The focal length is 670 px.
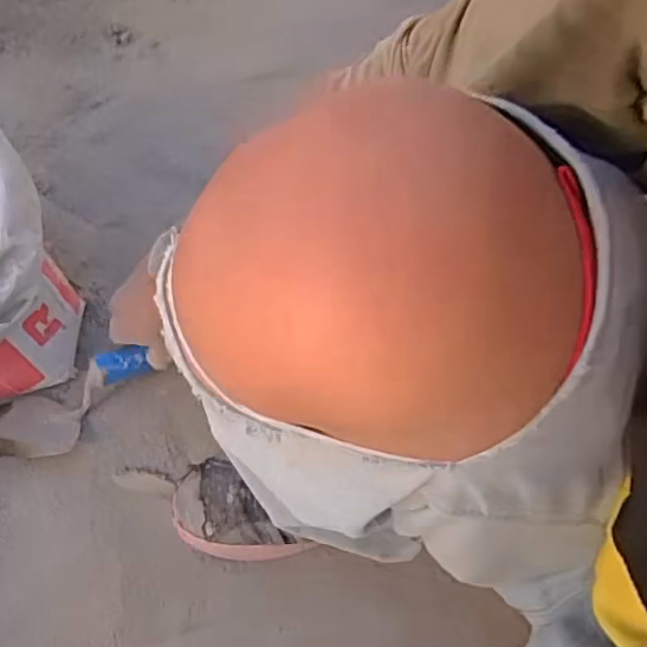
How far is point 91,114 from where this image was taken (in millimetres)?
897

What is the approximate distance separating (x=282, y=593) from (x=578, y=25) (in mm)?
475

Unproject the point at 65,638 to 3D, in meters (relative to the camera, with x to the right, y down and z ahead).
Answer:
(-0.222, 0.271, 0.508)

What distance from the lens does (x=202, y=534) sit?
0.56 m

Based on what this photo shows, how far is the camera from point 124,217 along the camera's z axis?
819 millimetres

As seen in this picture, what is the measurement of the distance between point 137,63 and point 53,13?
15.8 cm

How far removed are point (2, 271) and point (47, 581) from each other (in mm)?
278

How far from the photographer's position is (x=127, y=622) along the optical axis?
0.53m

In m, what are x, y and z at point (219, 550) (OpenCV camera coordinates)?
(-0.094, 0.205, 0.565)

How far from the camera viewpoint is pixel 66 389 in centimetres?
65.5

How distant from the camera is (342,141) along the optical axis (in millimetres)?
197

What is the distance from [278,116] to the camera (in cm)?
97.3

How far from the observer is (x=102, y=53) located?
3.141 ft

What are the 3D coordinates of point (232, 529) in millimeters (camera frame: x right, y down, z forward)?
(-82, 183, 561)

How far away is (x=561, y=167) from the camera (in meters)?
0.22

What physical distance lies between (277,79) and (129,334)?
22.00 inches
